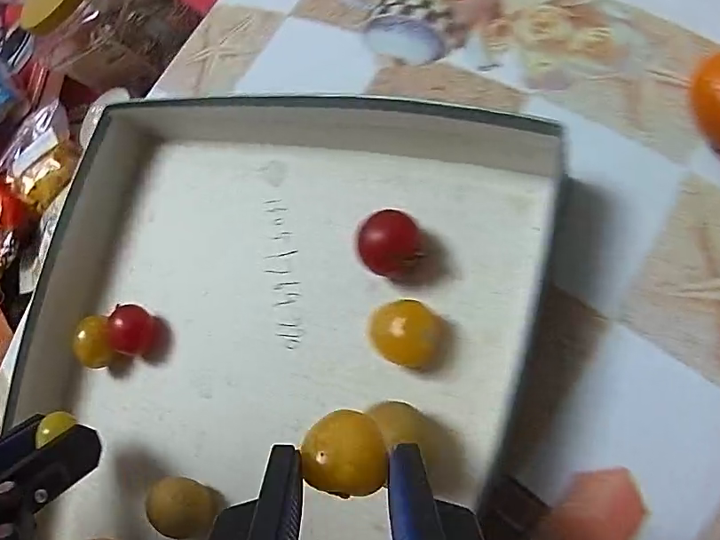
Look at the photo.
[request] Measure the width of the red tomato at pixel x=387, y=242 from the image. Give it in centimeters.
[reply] roughly 2.1 cm
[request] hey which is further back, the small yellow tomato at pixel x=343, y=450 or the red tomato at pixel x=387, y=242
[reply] the red tomato
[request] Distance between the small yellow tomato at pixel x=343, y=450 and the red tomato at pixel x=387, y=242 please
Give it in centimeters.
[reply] roughly 8.0 cm
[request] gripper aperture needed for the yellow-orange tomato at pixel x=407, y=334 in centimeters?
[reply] roughly 2.4 cm
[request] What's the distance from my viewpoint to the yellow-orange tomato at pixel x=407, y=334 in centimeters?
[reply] roughly 17.2 cm
